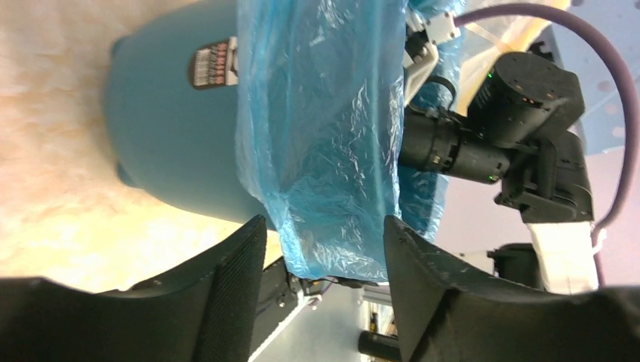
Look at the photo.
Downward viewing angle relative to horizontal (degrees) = 28
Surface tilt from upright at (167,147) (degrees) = 3
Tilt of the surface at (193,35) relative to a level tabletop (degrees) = 89
